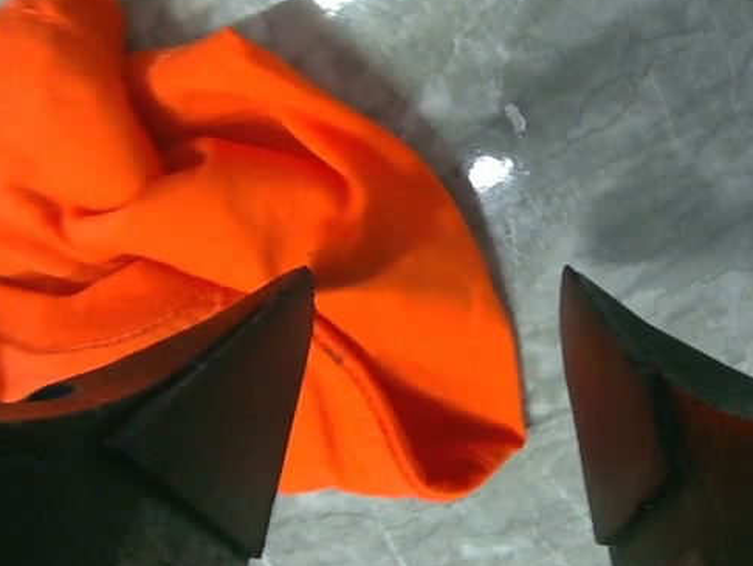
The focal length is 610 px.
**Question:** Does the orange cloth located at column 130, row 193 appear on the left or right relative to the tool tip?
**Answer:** Left, judging by the image.

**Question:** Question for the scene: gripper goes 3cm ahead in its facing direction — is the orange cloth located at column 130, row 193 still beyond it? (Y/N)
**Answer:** N.

